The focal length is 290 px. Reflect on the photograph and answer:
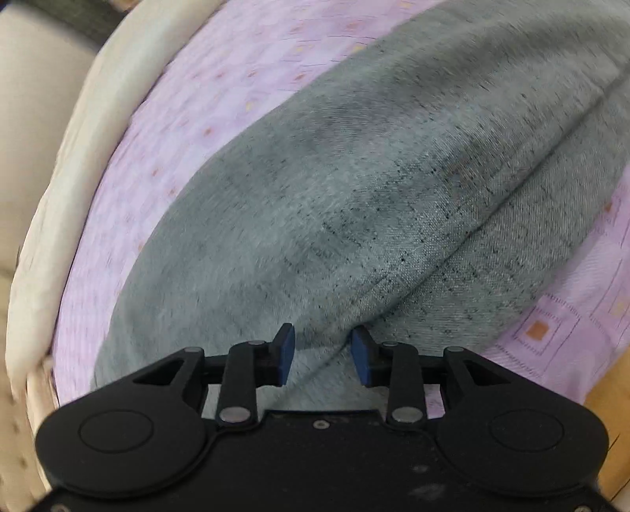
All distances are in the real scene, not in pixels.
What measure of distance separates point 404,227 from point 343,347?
5.7 cm

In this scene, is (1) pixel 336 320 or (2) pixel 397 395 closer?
(2) pixel 397 395

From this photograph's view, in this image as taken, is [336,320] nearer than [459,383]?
No

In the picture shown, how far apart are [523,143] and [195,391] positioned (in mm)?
156

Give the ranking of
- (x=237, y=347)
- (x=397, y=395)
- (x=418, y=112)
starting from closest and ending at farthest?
(x=397, y=395) < (x=237, y=347) < (x=418, y=112)

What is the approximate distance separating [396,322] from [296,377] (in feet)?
0.176

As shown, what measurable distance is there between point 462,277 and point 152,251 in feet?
0.672

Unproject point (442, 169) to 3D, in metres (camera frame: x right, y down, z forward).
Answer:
(0.046, -0.036, 0.110)

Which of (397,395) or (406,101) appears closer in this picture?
(397,395)

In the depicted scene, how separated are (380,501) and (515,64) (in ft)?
0.613

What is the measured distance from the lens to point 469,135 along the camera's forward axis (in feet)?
0.343

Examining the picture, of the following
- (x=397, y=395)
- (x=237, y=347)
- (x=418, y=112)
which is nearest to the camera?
(x=397, y=395)

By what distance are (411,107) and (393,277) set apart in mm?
82

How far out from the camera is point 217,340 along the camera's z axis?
0.486 ft

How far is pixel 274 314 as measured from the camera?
0.437 ft

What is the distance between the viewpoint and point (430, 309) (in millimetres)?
118

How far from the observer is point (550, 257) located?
0.323ft

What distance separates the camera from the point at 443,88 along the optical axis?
11.9cm

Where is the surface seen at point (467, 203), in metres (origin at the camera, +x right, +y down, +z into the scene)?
(0.056, -0.022, 0.108)

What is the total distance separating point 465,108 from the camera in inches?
4.33

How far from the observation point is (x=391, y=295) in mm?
116

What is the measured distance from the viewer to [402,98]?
4.93 inches

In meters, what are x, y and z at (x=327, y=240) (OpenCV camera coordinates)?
(-0.001, -0.007, 0.124)
